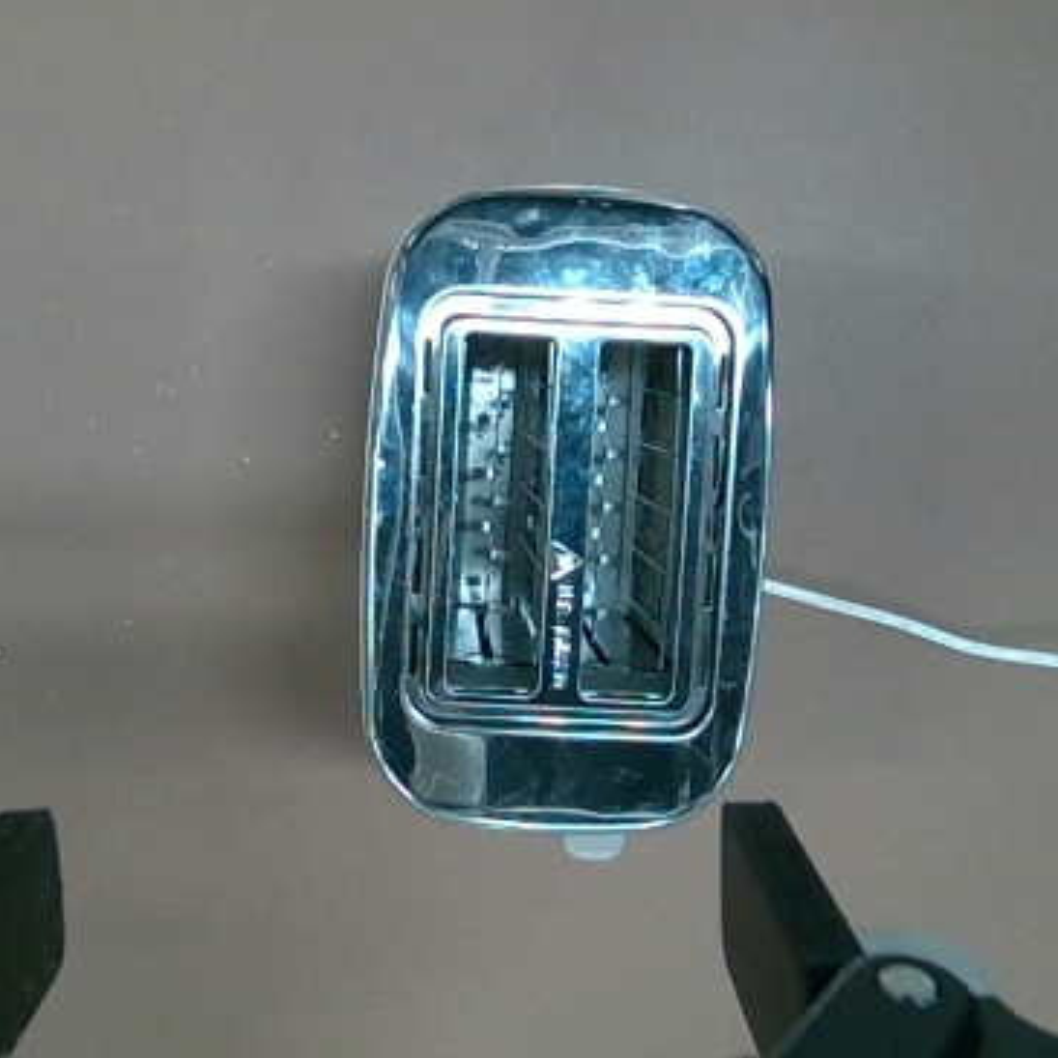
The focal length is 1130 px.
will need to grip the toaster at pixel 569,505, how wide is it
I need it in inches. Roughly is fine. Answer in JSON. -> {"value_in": 6}
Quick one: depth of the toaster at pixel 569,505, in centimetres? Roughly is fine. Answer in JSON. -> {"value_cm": 43}
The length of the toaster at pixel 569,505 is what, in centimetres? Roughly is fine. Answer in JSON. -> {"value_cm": 25}
